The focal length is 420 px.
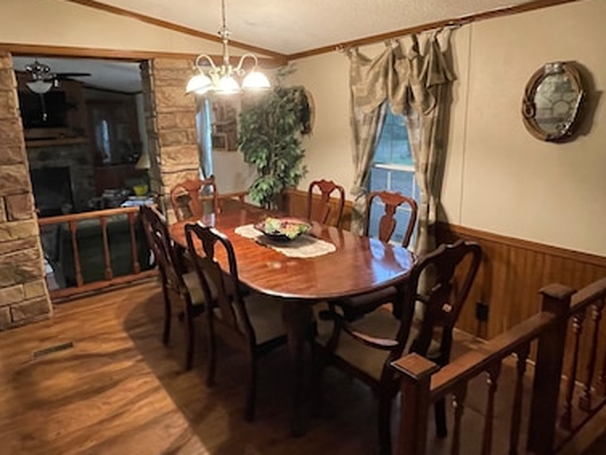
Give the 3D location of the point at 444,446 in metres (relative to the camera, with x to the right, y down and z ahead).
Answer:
(0.66, 1.03, 2.11)

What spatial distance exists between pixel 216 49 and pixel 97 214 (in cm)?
187

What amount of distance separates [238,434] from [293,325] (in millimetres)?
631

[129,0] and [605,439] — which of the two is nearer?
[605,439]

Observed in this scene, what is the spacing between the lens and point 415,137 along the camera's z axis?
3111 mm

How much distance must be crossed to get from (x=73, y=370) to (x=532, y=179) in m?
3.04

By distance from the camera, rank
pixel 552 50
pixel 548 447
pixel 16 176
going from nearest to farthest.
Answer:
pixel 548 447 → pixel 552 50 → pixel 16 176

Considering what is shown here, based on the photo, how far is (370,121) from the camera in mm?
3468

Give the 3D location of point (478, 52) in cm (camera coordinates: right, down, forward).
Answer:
(108, -111, 270)

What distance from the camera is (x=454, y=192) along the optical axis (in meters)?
3.01

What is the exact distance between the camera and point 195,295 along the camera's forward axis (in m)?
2.62

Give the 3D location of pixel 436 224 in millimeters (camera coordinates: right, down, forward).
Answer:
(941, -32, 3127)

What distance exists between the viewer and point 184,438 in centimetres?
208

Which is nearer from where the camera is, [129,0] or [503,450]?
[503,450]

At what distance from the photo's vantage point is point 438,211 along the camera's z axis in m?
3.12

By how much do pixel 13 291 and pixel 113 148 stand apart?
5013mm

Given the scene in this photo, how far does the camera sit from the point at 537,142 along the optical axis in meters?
2.54

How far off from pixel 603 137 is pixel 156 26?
10.6 feet

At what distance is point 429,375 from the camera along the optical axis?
1238 mm

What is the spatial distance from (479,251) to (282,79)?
3189 millimetres

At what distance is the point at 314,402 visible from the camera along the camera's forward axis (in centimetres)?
224

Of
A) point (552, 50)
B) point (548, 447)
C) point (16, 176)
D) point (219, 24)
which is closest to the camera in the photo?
point (548, 447)
